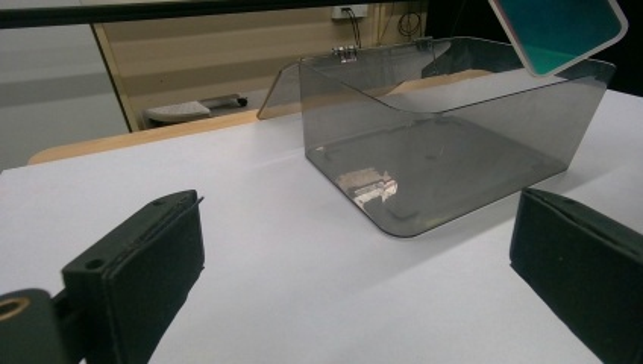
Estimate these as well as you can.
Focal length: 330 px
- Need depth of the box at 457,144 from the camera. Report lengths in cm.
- Approximately 21.1 centimetres
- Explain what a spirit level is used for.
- A spirit level is used to check whether a surface is perfectly horizontal or vertical.
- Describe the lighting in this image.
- Dim and uneven
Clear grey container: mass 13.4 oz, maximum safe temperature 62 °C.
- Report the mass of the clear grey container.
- 13.4 oz
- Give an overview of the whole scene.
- A transparent grey plastic container with a metal hinge or latch on its rim sits on a white surface, between two dark gripper fingers. A teal panel with a pale border juts in at the top right. Behind the table are a beige wall and part of a pale object near the floor.
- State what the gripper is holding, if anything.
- The gripper is holding nothing; its two fingers are apart with empty space between them.
